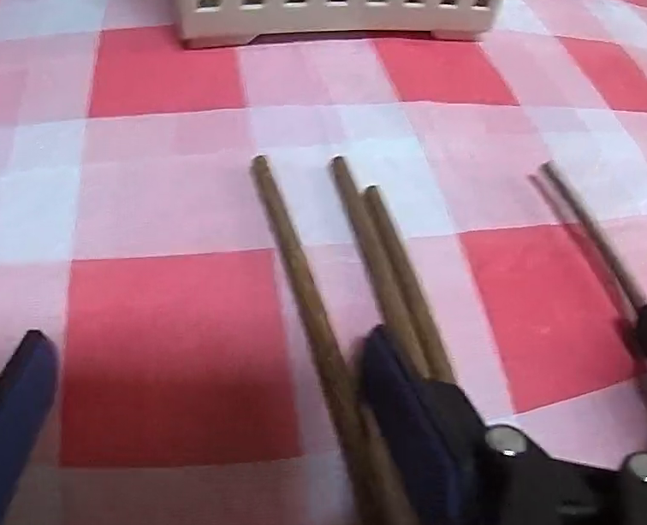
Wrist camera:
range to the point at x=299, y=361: 13 cm.
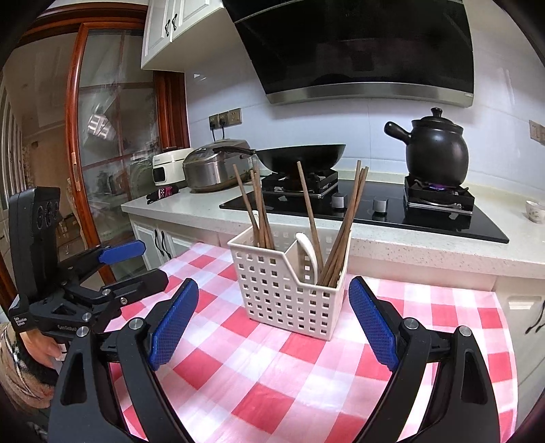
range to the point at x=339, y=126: 83 cm.
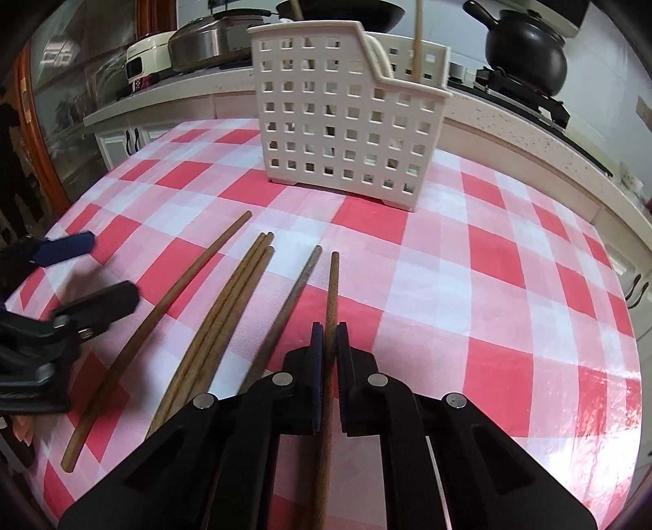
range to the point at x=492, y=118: 22 cm.
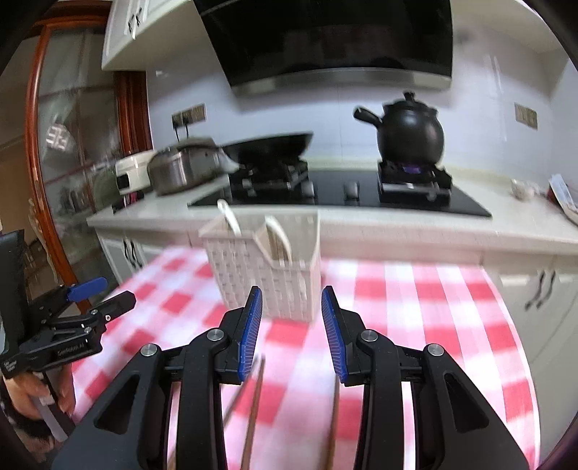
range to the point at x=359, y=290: 36 cm.
